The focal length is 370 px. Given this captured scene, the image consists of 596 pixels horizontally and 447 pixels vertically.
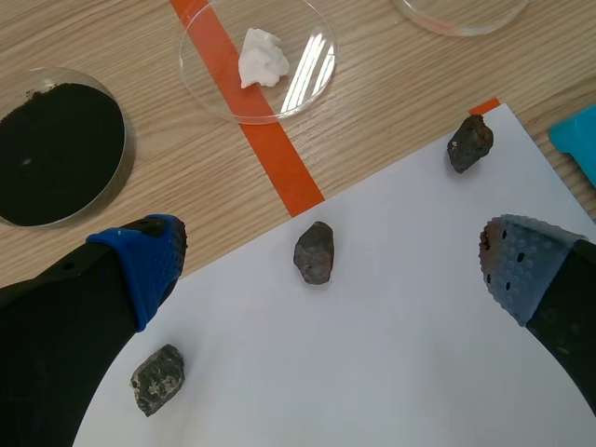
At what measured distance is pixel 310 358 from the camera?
176mm

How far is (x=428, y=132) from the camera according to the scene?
20.2 cm

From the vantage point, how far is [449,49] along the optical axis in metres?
0.213

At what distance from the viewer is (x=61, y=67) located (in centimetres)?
21.0

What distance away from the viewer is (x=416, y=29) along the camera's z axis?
0.216 meters

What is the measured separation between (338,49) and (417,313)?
0.507 feet

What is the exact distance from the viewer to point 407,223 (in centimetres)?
19.0

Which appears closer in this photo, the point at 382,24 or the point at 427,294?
the point at 427,294

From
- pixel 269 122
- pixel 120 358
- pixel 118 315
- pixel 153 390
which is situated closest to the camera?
pixel 118 315

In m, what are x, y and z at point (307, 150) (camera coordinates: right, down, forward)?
(0.003, -0.043, 0.199)

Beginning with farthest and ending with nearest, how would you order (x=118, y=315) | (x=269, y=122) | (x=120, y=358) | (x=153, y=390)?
(x=269, y=122)
(x=120, y=358)
(x=153, y=390)
(x=118, y=315)

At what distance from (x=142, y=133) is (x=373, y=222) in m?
0.135

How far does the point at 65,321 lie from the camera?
67mm

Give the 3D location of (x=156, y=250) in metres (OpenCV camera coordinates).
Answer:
(-0.037, 0.005, 0.095)

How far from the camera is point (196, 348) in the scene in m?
0.177

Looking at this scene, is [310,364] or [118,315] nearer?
[118,315]

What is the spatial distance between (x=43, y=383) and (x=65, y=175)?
16.4 cm

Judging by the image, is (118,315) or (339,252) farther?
(339,252)

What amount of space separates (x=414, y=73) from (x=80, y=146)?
0.191 m

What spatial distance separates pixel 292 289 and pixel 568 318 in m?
0.122

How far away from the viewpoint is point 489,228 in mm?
102

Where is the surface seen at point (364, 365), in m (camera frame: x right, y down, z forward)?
(0.030, 0.065, 0.175)

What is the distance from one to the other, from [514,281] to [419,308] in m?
0.092
